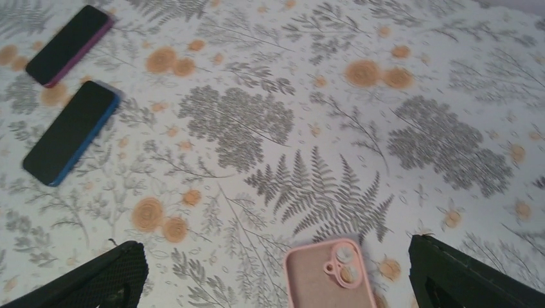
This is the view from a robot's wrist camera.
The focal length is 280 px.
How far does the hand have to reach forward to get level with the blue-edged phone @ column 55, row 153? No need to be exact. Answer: 0.25 m.
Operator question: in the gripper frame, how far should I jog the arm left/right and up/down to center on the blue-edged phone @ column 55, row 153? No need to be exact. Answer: 0.30 m left, 0.08 m down.
